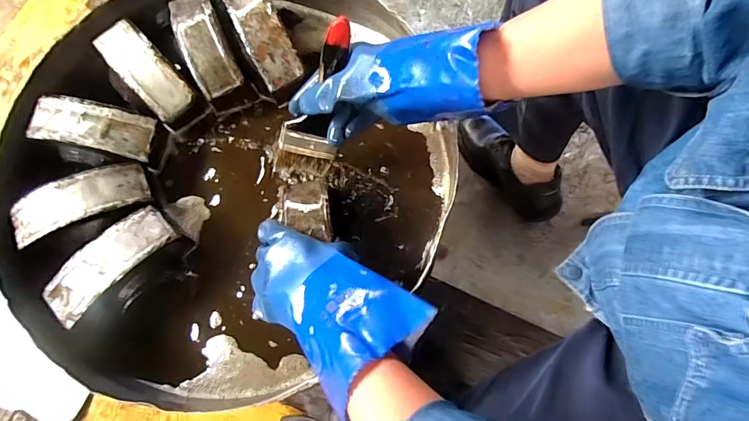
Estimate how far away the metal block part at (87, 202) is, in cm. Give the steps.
Edges: (11, 224), (145, 173)
Actual span ≈ 17.9 cm
Apparent span = √((145 − 11)² + (224 − 173)²) = 143 px
Focal length ≈ 420 px
Distance = focal length × actual span / apparent span = 420 × 17.9 / 143 = 52.6 cm
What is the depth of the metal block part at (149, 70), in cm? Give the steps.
Edges: (107, 29), (184, 112)
Actual span ≈ 15.5 cm
Apparent span = √((184 − 107)² + (112 − 29)²) = 113 px
Distance = focal length × actual span / apparent span = 420 × 15.5 / 113 = 57.6 cm
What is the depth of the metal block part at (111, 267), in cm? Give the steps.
Edges: (50, 309), (161, 215)
Actual span ≈ 17.4 cm
Apparent span = √((161 − 50)² + (309 − 215)²) = 145 px
Distance = focal length × actual span / apparent span = 420 × 17.4 / 145 = 50.4 cm
